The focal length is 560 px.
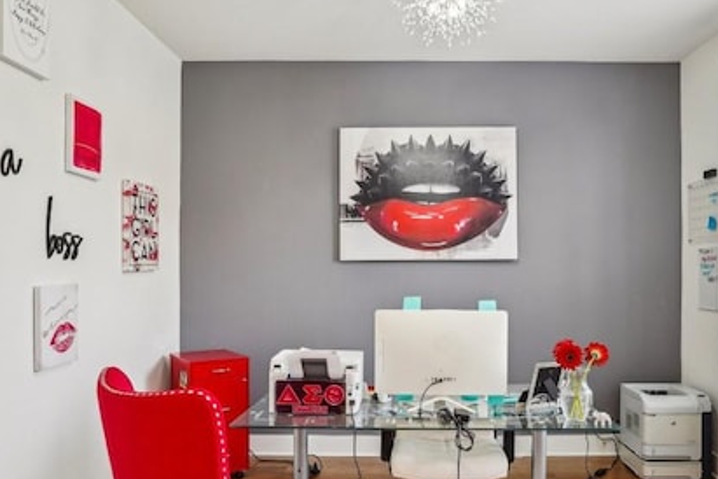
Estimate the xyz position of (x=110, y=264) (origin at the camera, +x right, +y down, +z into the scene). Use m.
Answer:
(-1.27, 0.14, 3.05)

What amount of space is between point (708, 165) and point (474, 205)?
58.0 inches

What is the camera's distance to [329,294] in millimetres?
3832

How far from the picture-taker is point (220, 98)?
156 inches

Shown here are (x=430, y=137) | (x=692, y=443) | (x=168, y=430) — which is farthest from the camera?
(x=430, y=137)

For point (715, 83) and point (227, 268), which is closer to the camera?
point (715, 83)

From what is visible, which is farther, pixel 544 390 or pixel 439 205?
pixel 439 205

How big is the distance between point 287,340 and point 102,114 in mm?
1758

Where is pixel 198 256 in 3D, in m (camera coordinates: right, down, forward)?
(-1.08, 0.12, 3.93)

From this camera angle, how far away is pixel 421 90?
382cm

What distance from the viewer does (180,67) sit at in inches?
157

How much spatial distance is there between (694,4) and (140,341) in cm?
359

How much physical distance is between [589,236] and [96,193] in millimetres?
2970

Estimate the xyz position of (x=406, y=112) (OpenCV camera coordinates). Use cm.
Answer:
(33, -86, 382)

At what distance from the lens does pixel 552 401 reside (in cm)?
236

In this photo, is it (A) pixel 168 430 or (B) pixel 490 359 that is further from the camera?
(B) pixel 490 359

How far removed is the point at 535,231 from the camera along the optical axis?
3.71 m

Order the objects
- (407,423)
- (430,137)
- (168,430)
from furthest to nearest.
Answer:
(430,137) > (407,423) > (168,430)

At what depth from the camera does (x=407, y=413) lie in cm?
232

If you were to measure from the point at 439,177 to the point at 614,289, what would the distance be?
4.64 ft

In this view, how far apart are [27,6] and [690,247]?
377 centimetres

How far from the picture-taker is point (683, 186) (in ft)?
11.7

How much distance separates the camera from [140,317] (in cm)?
335
